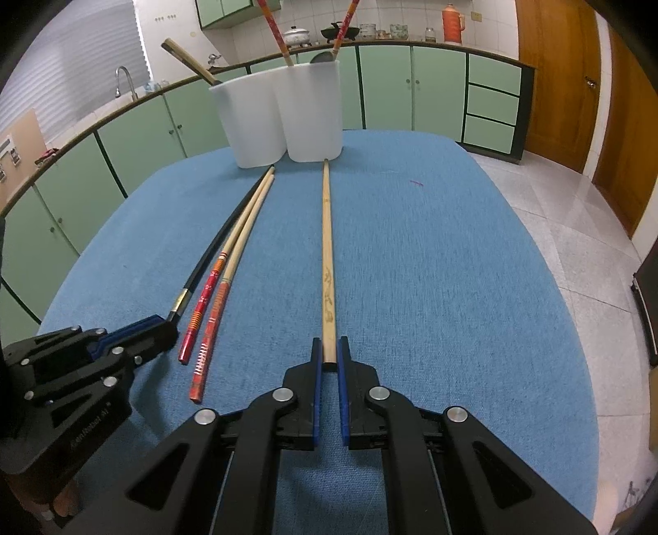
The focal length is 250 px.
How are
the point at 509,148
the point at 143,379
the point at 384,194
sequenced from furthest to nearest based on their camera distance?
the point at 509,148 → the point at 384,194 → the point at 143,379

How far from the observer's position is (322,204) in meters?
0.213

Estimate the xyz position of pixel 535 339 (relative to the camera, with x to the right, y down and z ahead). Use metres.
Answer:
(0.122, 0.035, 0.109)

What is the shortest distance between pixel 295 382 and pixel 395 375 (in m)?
0.053

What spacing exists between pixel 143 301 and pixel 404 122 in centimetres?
187.0

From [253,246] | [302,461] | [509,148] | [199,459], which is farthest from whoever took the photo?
[509,148]

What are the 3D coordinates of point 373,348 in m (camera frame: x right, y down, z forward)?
(0.023, 0.035, 0.124)

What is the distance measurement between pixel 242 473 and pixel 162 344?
0.118 meters

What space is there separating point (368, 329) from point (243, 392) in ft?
0.242

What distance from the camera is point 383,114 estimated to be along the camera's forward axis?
149.5cm

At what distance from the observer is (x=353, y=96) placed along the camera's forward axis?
1.465 meters

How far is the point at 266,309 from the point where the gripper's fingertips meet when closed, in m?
0.047

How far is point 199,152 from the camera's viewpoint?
139.7 centimetres

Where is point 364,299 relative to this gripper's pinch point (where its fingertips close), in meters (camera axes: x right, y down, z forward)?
(0.019, -0.025, 0.015)

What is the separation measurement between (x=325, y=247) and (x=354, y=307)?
0.051m

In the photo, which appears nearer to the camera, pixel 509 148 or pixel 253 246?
pixel 253 246

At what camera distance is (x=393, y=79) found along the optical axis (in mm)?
1259

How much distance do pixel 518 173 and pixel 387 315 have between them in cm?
179.9

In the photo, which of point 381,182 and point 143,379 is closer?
point 143,379

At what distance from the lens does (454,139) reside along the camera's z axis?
1418 mm

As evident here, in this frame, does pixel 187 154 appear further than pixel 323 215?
Yes

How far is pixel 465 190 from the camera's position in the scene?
0.212 m

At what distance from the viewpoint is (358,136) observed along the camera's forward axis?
332 millimetres

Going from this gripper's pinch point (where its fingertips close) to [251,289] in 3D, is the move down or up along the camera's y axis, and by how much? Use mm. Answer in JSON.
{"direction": "up", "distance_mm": 30}

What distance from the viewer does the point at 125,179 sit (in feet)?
3.211

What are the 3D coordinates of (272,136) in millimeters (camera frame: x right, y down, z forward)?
(-69, -172, 264)

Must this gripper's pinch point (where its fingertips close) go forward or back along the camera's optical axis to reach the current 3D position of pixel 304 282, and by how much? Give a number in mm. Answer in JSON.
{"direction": "forward", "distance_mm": 29}
